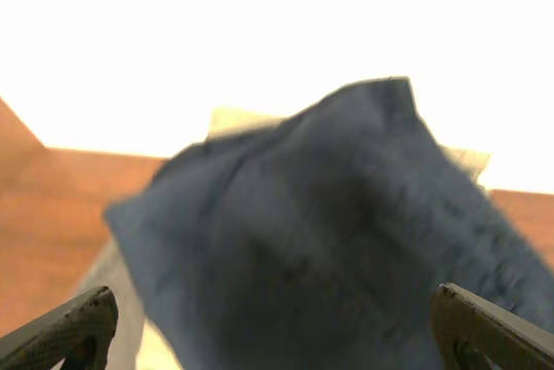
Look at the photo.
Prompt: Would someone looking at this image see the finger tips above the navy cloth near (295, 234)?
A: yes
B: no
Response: B

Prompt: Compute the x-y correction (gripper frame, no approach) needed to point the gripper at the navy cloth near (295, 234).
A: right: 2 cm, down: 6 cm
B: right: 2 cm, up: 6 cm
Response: A

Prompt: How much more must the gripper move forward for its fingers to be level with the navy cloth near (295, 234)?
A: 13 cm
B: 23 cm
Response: A

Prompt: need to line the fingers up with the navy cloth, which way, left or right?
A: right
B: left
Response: A

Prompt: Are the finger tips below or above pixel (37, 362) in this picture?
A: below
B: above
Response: B

